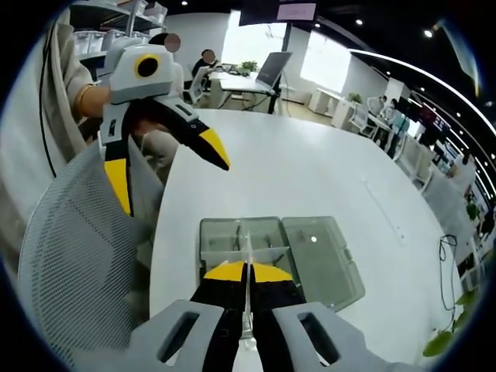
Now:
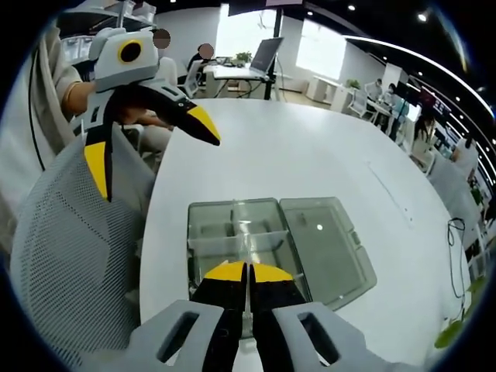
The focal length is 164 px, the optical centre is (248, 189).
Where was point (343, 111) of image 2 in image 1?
[344, 125]
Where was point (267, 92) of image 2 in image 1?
[271, 105]
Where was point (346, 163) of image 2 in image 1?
[343, 182]
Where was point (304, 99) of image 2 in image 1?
[306, 111]
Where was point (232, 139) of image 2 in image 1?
[237, 155]
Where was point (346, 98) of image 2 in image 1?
[348, 111]
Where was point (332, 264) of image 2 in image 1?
[325, 277]
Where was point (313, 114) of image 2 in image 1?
[315, 130]
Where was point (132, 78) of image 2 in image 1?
[148, 93]
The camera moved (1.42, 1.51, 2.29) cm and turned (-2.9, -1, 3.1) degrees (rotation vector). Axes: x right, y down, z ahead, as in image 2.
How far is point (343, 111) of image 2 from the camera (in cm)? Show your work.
Match in image 1: (344, 125)
Lens distortion: too large to triangulate
Depth ~ 284.7 cm
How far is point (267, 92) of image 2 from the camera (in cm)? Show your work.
Match in image 1: (271, 105)
Lens distortion: too large to triangulate
Depth ~ 84.6 cm
